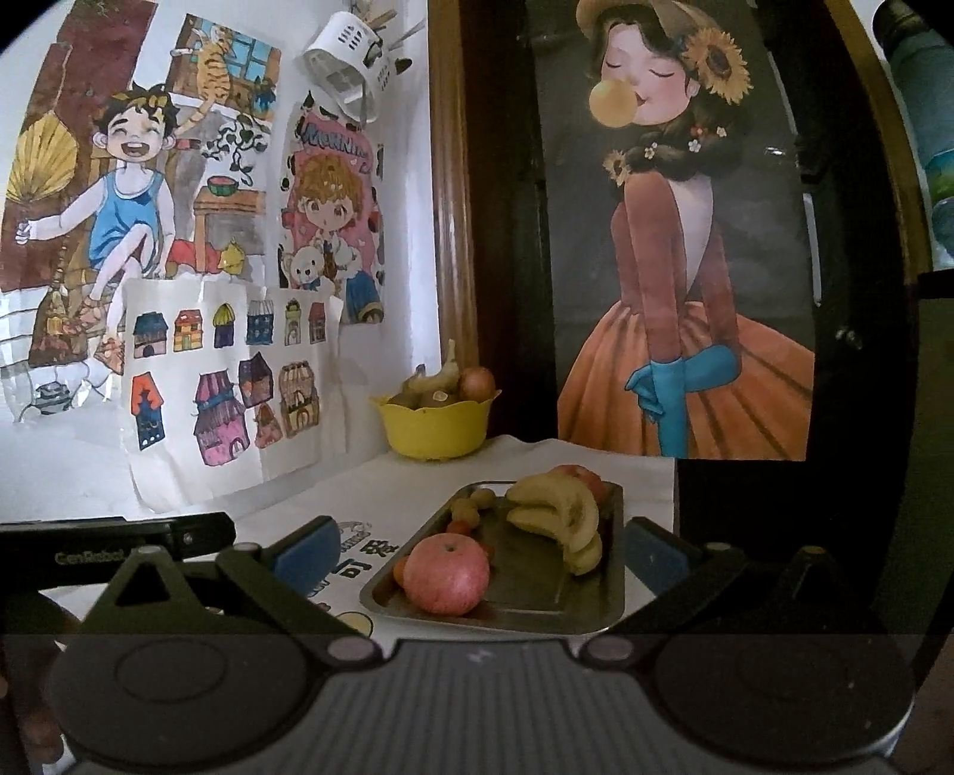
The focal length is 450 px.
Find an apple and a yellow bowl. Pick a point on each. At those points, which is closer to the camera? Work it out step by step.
Apple: pixel (448, 569), depth ≈ 30.7 cm
Yellow bowl: pixel (452, 431), depth ≈ 68.9 cm
Comparison: 30.7 < 68.9
Closer to the camera: apple
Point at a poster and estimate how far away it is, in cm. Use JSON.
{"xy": [233, 399], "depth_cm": 49.6}
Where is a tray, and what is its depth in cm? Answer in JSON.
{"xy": [531, 593], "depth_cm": 34.1}
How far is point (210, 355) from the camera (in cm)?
46.0
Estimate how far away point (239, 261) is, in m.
0.488
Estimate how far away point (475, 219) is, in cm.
80.9
